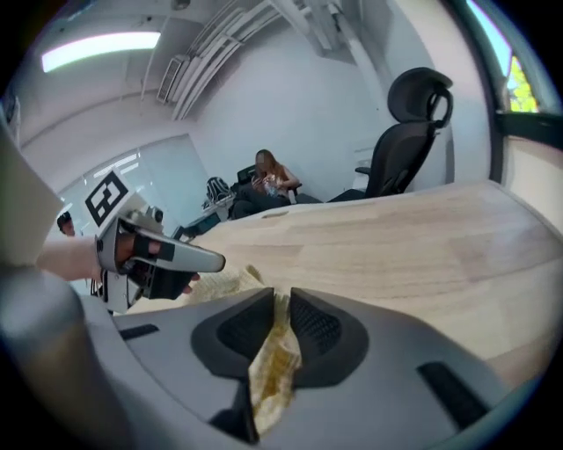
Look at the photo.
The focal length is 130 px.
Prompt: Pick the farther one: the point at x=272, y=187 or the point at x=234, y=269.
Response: The point at x=272, y=187

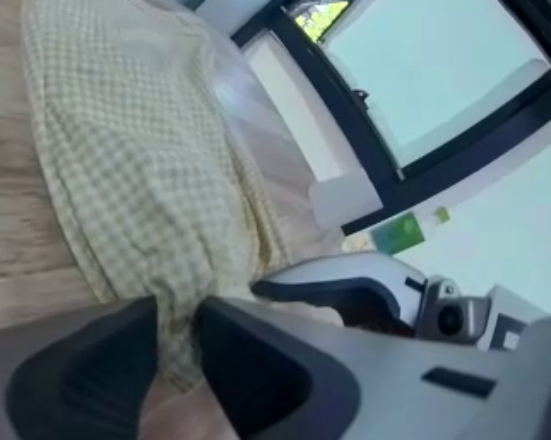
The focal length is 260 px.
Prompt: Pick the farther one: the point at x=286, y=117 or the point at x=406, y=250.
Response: The point at x=286, y=117

